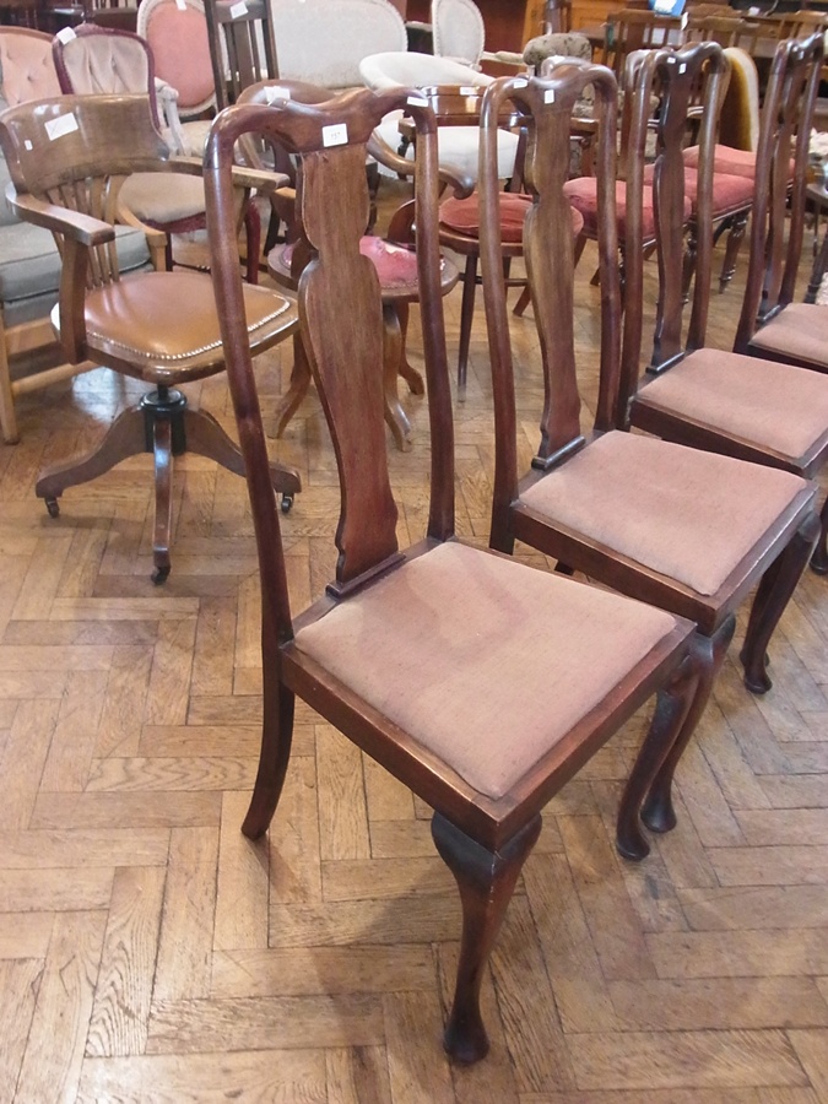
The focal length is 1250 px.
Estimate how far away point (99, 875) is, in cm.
184.6
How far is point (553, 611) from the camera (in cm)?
165.0
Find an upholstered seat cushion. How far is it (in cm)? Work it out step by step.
Pixel: (481, 655)
Endpoints: (297, 648), (639, 659)
Size in pixels = √((639 − 297)² + (659 − 648)²) = 342 px
Actual size ≈ 43.6 cm
Distance from the camera = focal length × actual size ÷ size in pixels = 1250 × 43.6 ÷ 342 = 159.4 cm
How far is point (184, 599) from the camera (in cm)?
239.6
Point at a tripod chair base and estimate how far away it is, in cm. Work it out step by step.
Pixel: (164, 443)
Endpoints: (42, 475), (292, 470)
Size in pixels = √((292 − 42)² + (475 − 470)²) = 250 px
Actual size ≈ 51.1 cm
Distance from the camera = focal length × actual size ÷ size in pixels = 1250 × 51.1 ÷ 250 = 255.5 cm
